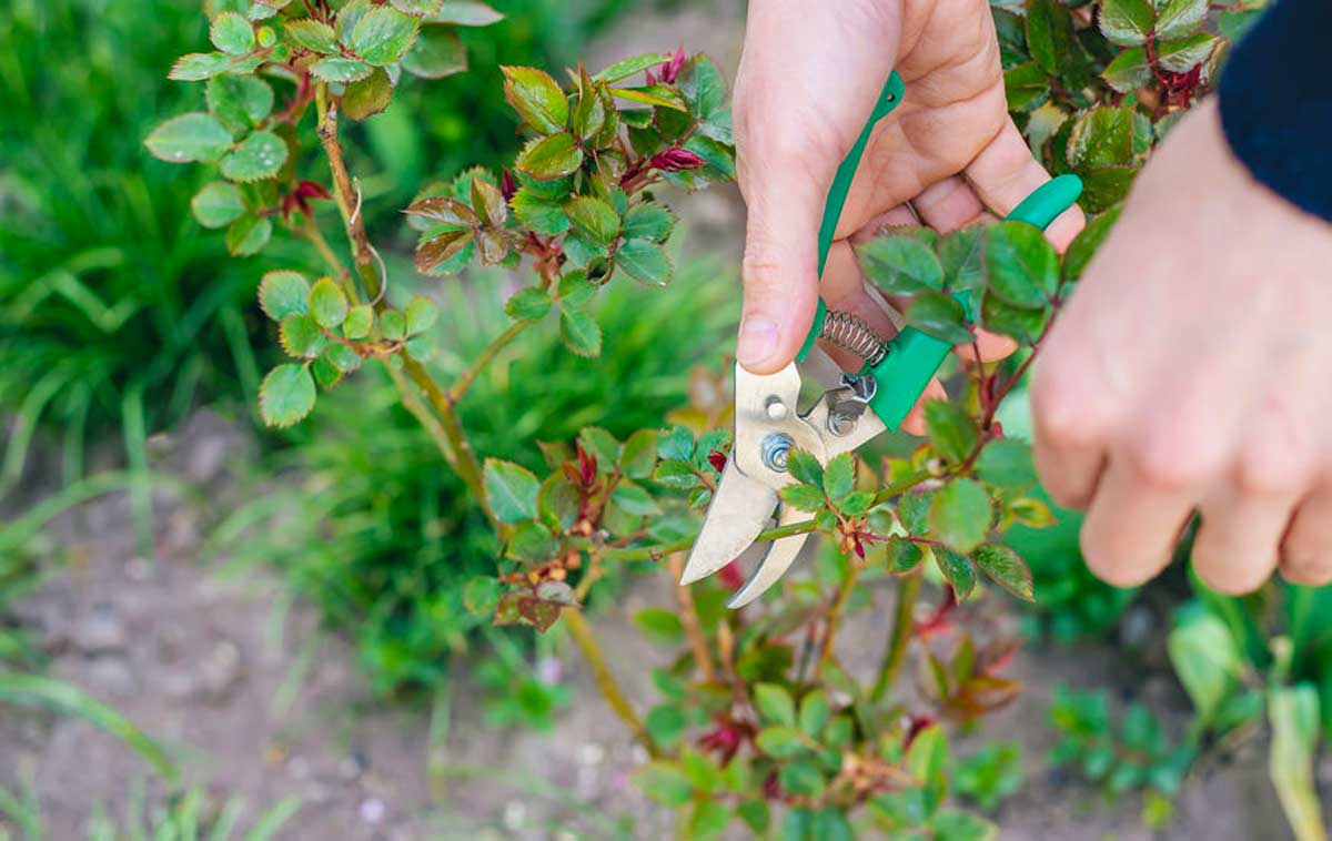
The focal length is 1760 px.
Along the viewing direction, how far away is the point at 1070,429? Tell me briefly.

I'd say 0.438 meters.

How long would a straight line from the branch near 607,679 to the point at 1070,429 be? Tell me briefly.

I'd say 0.292 meters.

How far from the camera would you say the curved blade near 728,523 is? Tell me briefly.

About 0.551 meters from the camera.

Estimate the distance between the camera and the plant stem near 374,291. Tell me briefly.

About 0.567 meters.

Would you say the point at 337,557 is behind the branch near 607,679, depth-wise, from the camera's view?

Yes.

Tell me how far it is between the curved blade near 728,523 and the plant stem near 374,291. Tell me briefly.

That's roughly 0.136 meters.

